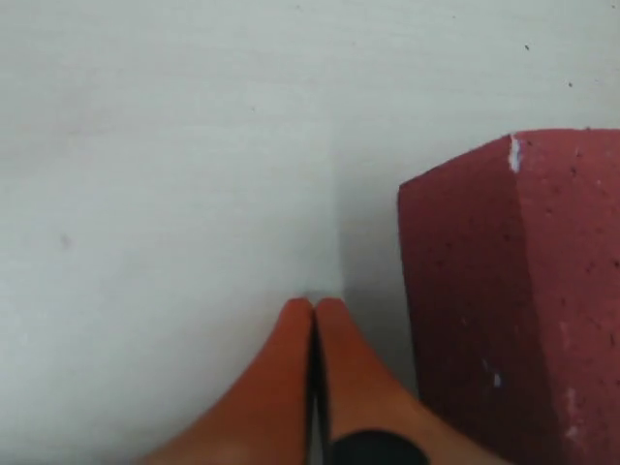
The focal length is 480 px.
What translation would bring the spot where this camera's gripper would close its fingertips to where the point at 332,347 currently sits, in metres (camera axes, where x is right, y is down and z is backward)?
(0.003, -0.006, 0.029)

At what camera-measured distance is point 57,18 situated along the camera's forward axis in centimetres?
12.2

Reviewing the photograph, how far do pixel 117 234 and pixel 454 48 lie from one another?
12.5cm

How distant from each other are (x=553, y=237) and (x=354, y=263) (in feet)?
0.178

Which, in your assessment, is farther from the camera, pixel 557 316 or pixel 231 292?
pixel 231 292

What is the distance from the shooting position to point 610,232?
10.8 cm

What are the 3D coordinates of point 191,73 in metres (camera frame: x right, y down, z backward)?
(-0.032, -0.038, -0.132)

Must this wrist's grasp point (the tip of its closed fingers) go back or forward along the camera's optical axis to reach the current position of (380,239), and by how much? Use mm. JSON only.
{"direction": "forward", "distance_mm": 24}

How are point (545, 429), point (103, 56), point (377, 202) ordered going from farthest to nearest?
point (377, 202)
point (103, 56)
point (545, 429)

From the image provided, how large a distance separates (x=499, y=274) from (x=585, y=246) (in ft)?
0.062

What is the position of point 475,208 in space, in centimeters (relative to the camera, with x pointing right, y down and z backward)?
(4.0, -0.1, -11.5)

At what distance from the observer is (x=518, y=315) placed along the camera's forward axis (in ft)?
0.340

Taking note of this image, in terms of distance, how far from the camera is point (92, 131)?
121mm

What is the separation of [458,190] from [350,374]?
0.197ft

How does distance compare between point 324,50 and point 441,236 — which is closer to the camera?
point 441,236

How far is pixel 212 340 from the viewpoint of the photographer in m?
0.122

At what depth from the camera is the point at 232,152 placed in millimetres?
132

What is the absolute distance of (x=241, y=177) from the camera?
13.2cm

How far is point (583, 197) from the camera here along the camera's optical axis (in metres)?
0.107

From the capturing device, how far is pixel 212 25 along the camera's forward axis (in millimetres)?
137

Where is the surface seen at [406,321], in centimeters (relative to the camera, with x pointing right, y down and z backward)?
(2.9, 3.3, -14.2)

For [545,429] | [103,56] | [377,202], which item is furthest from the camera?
[377,202]

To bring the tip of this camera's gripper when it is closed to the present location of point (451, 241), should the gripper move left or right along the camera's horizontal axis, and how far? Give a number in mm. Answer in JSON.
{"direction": "right", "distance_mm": 35}

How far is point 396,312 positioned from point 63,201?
0.094m

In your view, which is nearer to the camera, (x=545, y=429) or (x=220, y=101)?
(x=545, y=429)

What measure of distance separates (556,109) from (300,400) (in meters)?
0.153

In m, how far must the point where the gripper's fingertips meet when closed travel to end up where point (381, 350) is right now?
0.027
